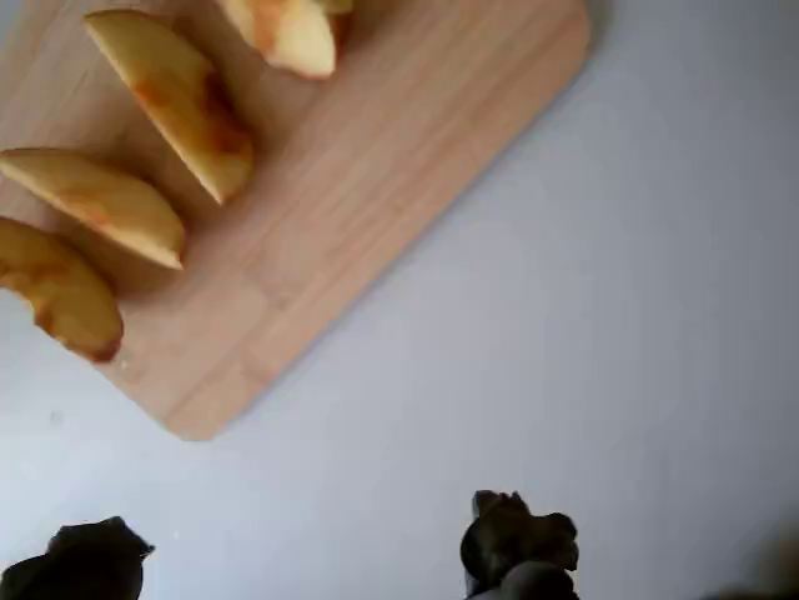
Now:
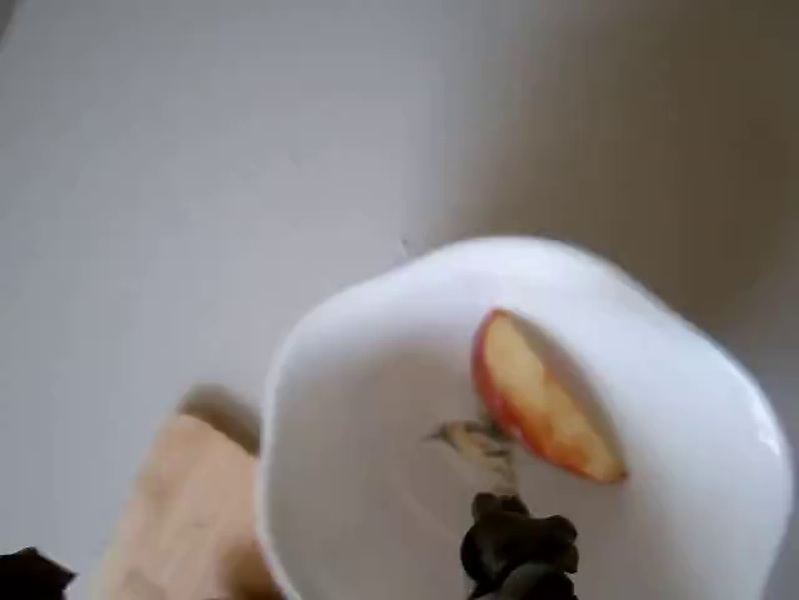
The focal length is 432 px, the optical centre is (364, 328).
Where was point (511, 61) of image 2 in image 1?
out of view
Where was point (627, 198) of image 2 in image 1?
out of view
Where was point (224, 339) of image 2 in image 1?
out of view
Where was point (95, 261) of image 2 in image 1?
out of view
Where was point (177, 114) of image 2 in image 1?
out of view
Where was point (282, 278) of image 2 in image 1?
out of view
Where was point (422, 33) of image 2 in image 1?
out of view
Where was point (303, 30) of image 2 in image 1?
out of view
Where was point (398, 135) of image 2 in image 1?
out of view
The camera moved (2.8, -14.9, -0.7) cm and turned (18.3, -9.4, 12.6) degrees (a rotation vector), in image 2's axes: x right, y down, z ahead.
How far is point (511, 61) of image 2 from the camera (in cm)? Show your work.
Same point in image 1: out of view, so can't triangulate
Depth: about 17.3 cm
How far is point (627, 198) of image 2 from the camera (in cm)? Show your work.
Same point in image 1: out of view, so can't triangulate
Depth: about 16.4 cm
